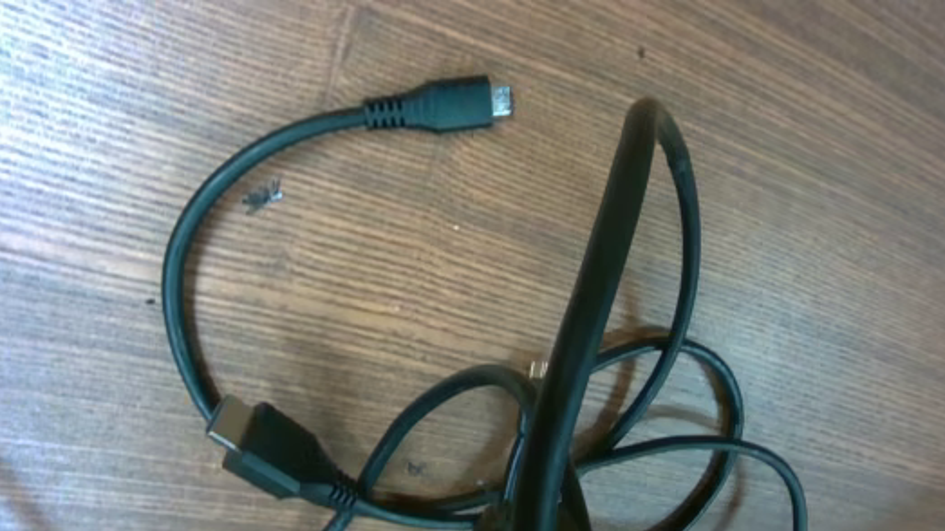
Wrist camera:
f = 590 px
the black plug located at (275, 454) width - 2 cm.
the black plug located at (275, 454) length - 5 cm.
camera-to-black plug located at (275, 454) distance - 18 cm.
